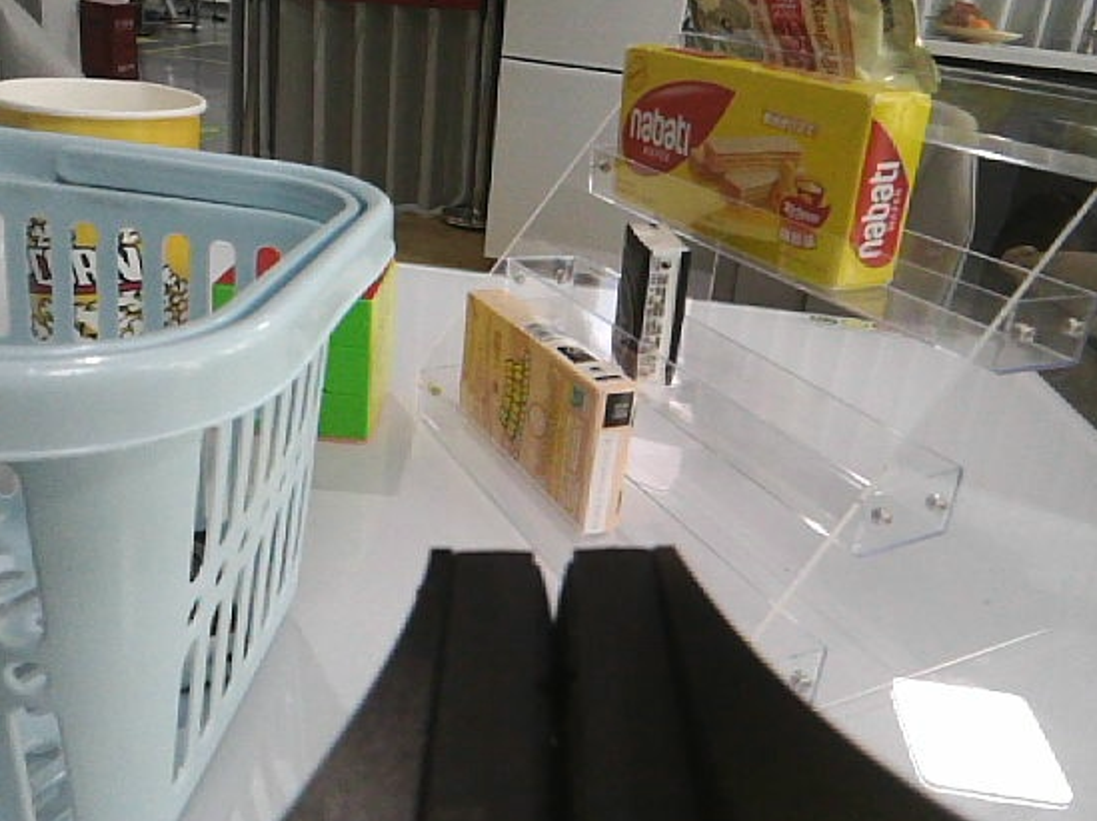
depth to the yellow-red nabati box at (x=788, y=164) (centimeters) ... 47
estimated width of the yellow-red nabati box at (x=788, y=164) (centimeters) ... 9
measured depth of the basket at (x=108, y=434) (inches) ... 8
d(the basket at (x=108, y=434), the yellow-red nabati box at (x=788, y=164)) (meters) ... 0.36
